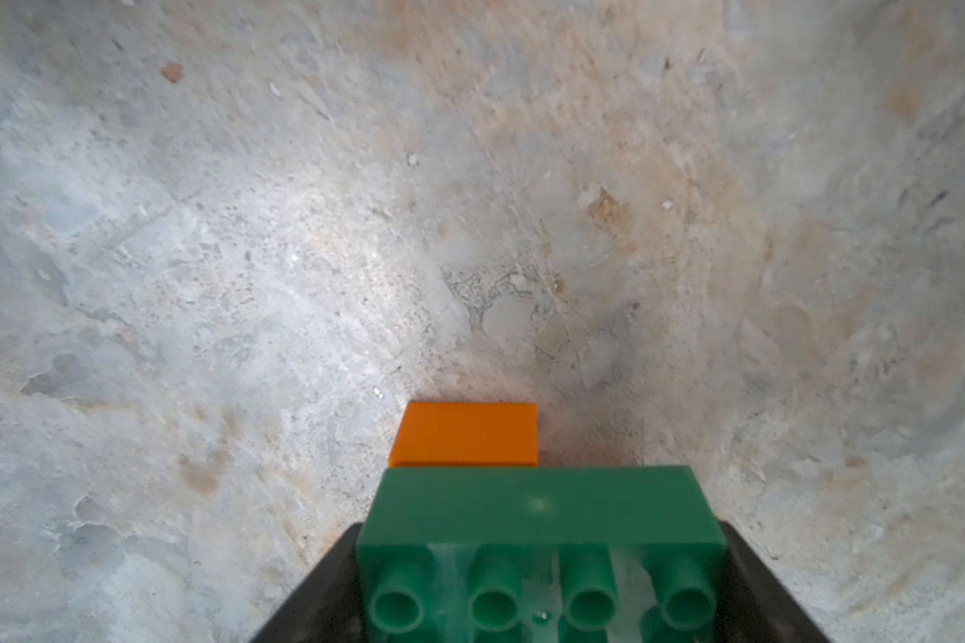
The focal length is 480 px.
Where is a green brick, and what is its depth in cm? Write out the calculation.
Location: (529, 570)
Edges: (360, 569), (719, 569)
Size in the image = 719 − 360 = 359 px
Physical size ≈ 5.9 cm
Distance = focal length × physical size / size in the image = 480 × 5.9 / 359 = 7.9 cm
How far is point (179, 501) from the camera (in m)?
0.131
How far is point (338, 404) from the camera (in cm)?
11.9
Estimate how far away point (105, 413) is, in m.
0.120
